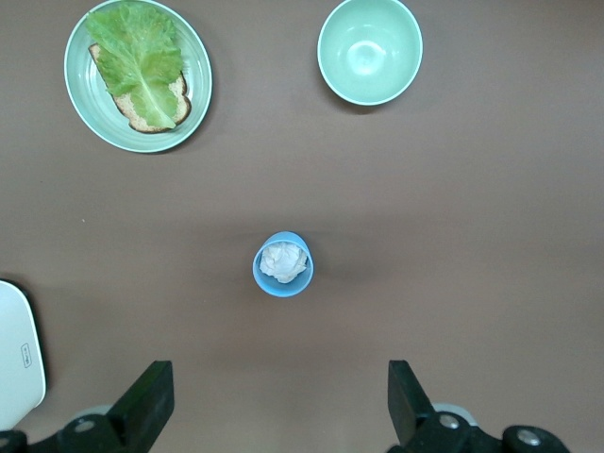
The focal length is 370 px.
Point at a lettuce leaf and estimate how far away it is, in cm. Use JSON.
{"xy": [139, 61], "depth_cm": 48.0}
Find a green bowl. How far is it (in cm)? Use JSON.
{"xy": [370, 49], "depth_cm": 50.5}
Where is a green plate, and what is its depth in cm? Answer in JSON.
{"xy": [92, 103], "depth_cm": 51.1}
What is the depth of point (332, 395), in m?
0.64
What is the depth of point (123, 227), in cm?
56.6
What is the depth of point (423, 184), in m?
0.56
